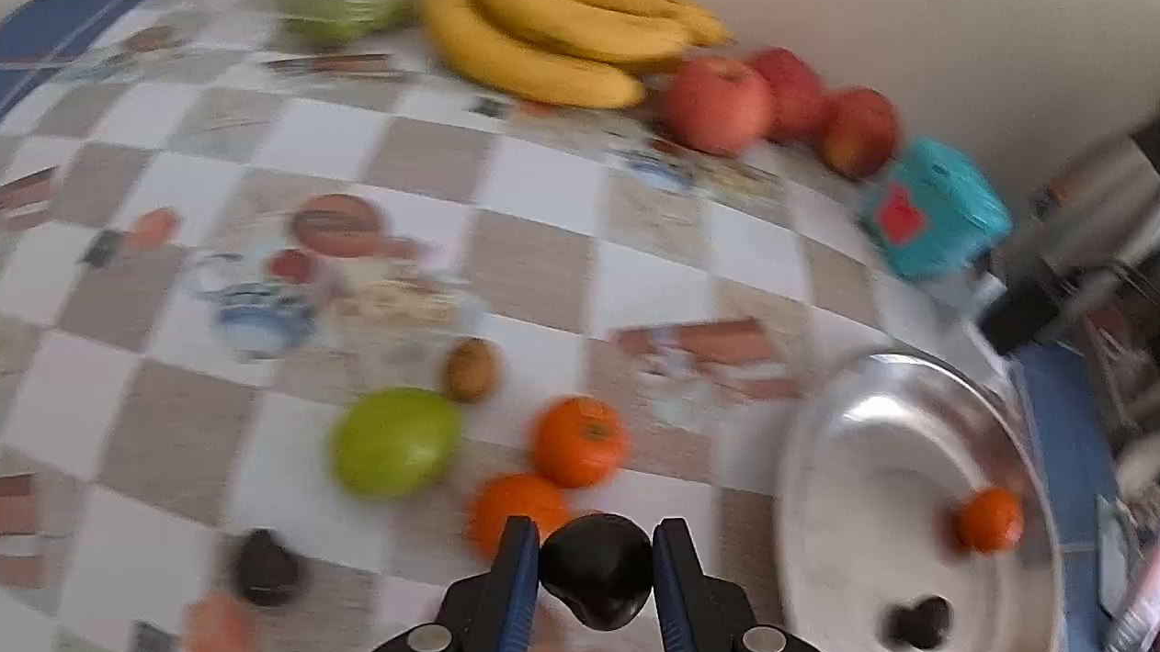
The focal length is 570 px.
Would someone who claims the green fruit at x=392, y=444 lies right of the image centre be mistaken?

yes

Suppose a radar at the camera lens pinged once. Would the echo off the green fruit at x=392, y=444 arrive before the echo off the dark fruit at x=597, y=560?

no

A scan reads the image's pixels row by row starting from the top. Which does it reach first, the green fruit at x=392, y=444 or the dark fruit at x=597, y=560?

the green fruit

